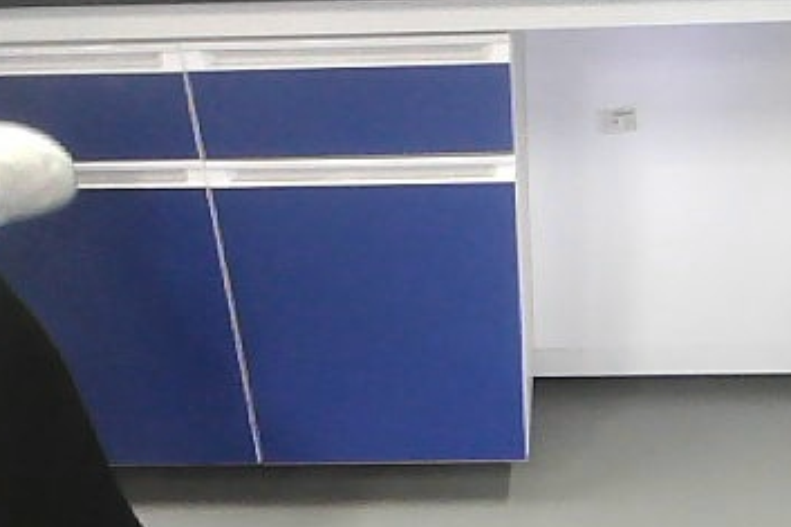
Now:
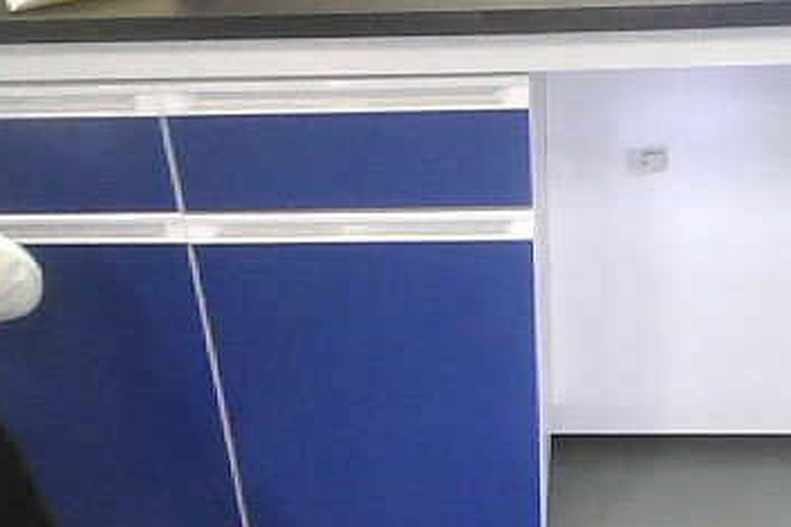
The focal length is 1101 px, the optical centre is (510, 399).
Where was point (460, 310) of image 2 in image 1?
[450, 247]
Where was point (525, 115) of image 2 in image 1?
[506, 69]
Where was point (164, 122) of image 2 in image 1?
[187, 77]
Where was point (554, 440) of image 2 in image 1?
[536, 381]
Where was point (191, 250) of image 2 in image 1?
[210, 193]
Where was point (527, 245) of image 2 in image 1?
[510, 187]
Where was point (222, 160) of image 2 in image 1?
[238, 111]
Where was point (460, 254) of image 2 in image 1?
[450, 196]
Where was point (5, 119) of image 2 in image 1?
[45, 76]
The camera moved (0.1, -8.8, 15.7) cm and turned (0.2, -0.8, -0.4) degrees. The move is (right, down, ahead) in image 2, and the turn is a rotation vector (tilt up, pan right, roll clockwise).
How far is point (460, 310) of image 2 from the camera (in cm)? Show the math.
Match in image 1: (450, 247)
Lens distortion: small
Without the rotation = (450, 247) rotated by (-0.2, 0.8, 0.4) degrees = (466, 251)
Shift in y = 251 - 310 = -59 px
Pixels from centre = 251 - 399 = -148 px
Depth = (focal length × move down - pixels from centre × move ahead) / shift = (1101 × (-8.8) - (-148) × 15.7) / (-59) = (-9688.8 - (-2323.6)) / (-59) = -7365.2 / (-59) = 124.8 cm
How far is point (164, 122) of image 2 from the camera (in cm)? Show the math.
Match in image 1: (187, 77)
Lens distortion: small
Without the rotation = (187, 77) rotated by (-0.2, 0.8, 0.4) degrees = (206, 80)
Shift in x = 206 - 164 = 42 px
Pixels from centre = 206 - 510 = -304 px
Depth = (focal length × move right - pixels from centre × move ahead) / shift = (1101 × 0.1 - (-304) × 15.7) / 42 = (110.1 - (-4772.8)) / 42 = 4882.9 / 42 = 116.3 cm
